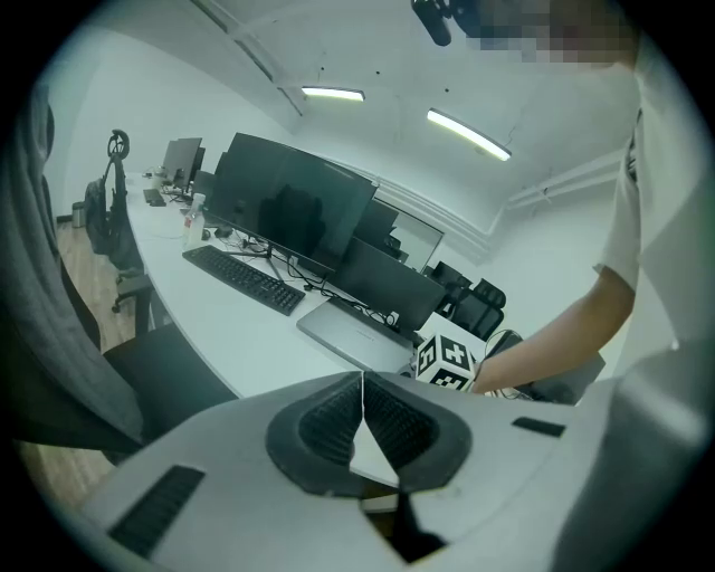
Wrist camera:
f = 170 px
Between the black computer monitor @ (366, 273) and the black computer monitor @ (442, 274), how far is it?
117.7 in.
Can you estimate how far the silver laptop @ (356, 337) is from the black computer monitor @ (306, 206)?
19.1 in.
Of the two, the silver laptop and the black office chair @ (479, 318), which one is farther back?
The black office chair.
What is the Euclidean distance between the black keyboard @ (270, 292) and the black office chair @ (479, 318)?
65.0 in.
